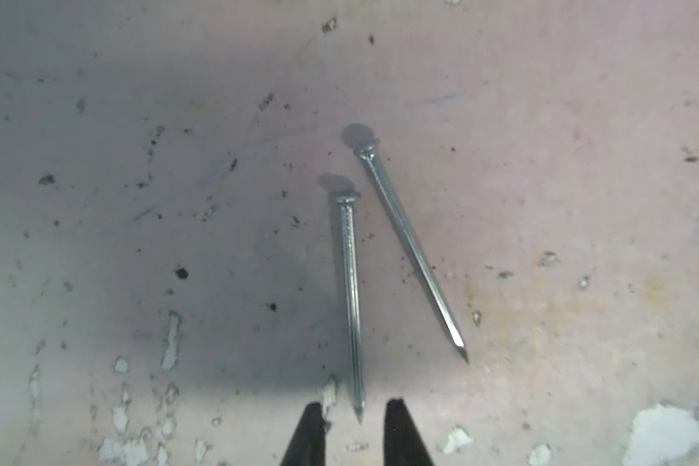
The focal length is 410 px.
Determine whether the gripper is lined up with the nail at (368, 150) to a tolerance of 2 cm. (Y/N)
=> N
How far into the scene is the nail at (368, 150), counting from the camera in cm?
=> roughly 9.7 cm
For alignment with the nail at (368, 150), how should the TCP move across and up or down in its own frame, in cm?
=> right by 0.3 cm, then up by 4.9 cm
